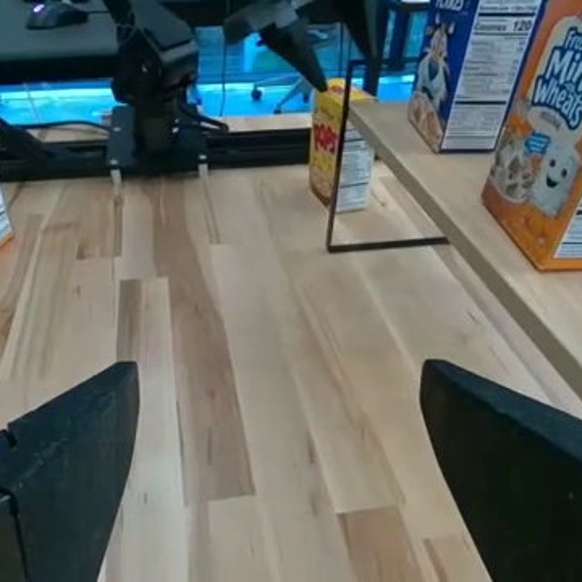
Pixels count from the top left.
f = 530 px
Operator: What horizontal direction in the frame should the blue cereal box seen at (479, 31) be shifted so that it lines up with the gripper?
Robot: left
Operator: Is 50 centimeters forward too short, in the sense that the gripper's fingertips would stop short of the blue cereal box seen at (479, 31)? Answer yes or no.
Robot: No.
